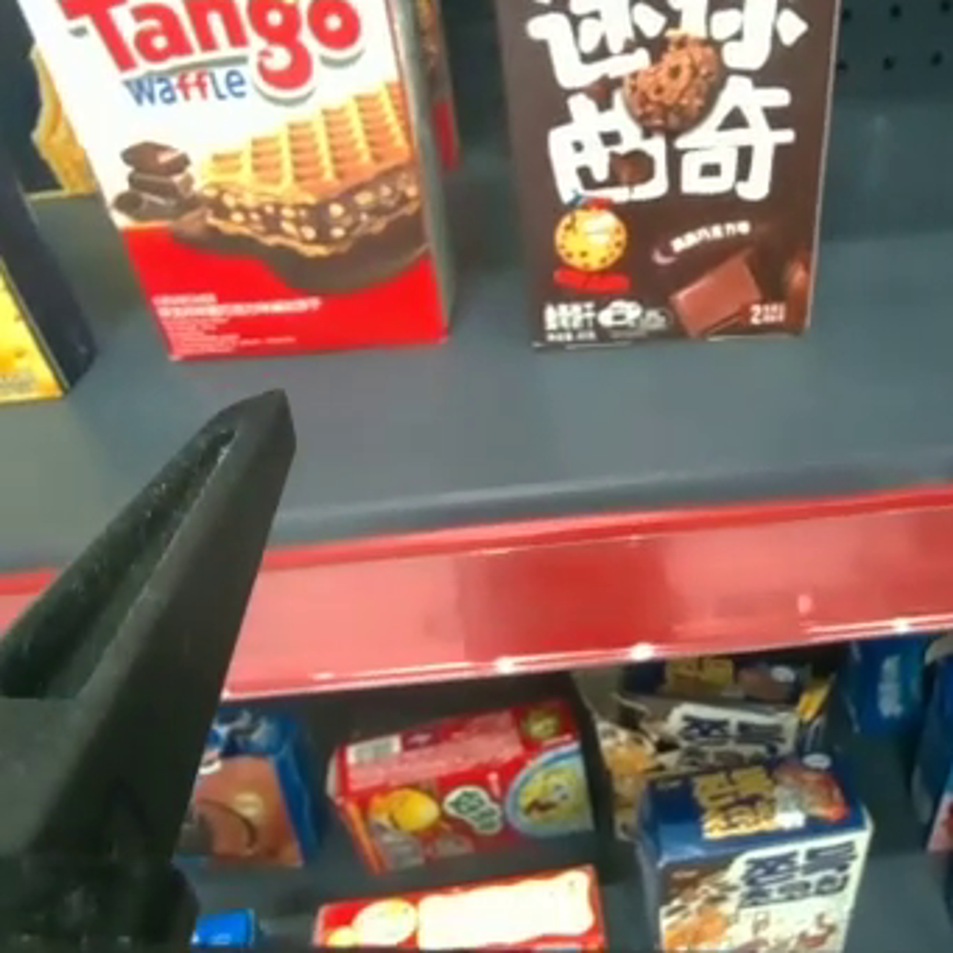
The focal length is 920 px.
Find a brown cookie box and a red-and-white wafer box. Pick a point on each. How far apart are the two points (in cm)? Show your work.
Brown cookie box: pixel (677, 141), depth ≈ 26.1 cm
Red-and-white wafer box: pixel (255, 138), depth ≈ 26.6 cm
Difference in the image plane ≈ 12.2 cm
Depth difference = 26.6 − 26.1 = 0.5 cm
Straight-line distance = √(difference in the image plane² + depth difference²) = √(12.2² + 0.5²) = 12.2 cm
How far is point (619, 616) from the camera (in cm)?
25.4
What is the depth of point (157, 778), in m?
0.087
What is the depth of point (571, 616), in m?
0.254
